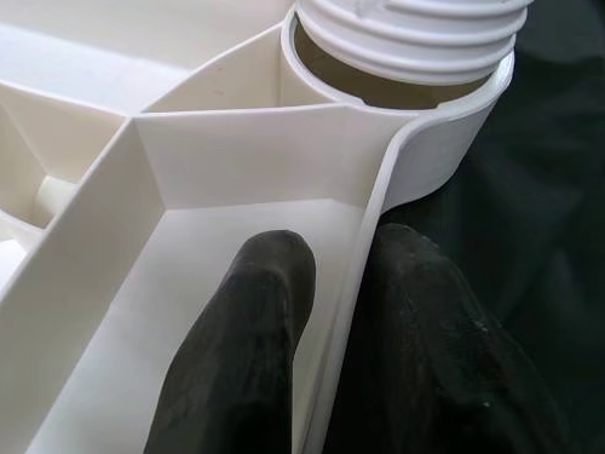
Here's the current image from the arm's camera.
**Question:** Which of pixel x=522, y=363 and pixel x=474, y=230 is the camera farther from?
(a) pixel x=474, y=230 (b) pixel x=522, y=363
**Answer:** (a)

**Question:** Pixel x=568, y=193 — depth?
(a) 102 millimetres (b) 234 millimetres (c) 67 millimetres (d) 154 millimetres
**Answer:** (d)

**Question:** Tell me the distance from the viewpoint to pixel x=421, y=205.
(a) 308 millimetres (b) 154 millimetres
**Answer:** (b)

